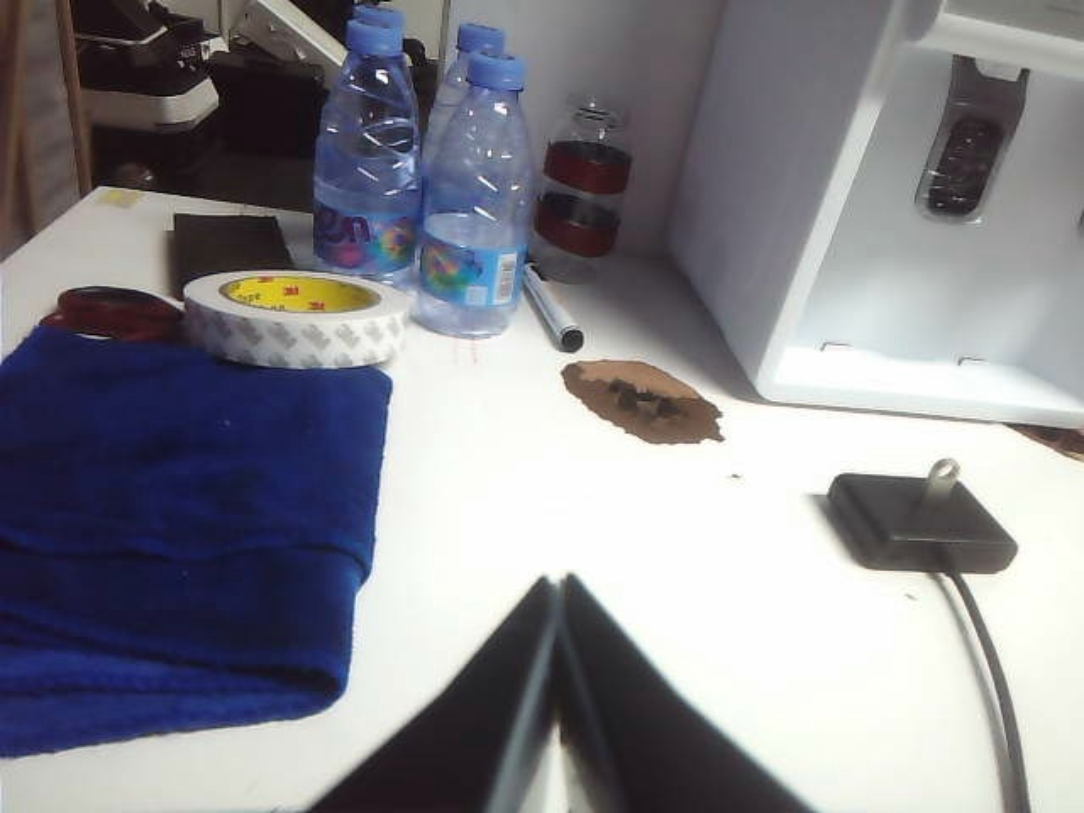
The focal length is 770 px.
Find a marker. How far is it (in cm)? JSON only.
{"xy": [566, 334], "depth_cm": 50.3}
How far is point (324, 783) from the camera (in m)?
0.231
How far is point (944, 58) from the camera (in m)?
0.393
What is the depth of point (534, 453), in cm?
39.9
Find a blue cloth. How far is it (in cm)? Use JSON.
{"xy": [190, 492], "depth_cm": 28.6}
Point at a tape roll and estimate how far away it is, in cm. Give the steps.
Location: (302, 320)
Opposite edges: (185, 320), (405, 320)
Size in pixels = 405 - 185 = 220 px
Actual size ≈ 11.0 cm
Distance = focal length × actual size / size in pixels = 770 × 11.0 / 220 = 38.5 cm
